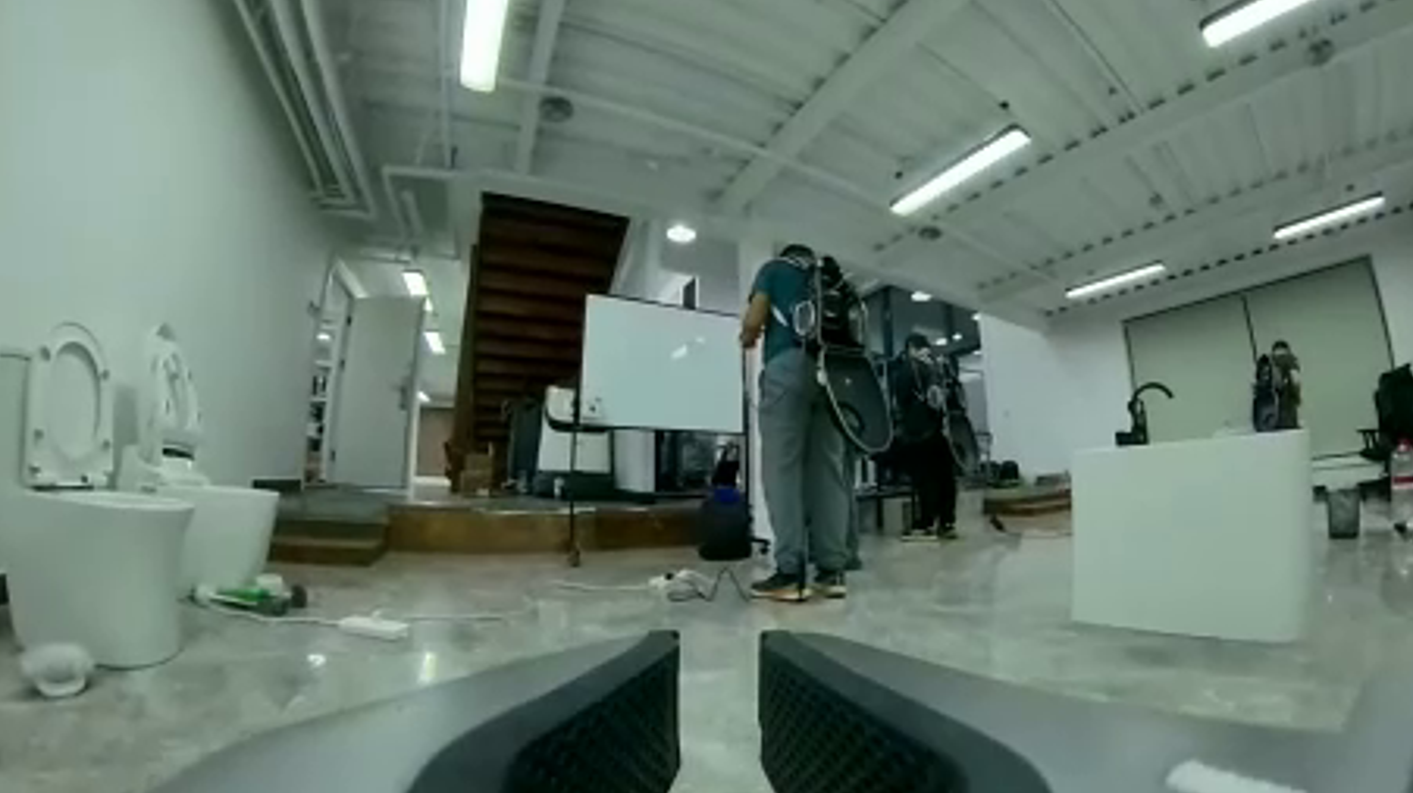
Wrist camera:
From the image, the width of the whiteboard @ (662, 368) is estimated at 42.7 in.
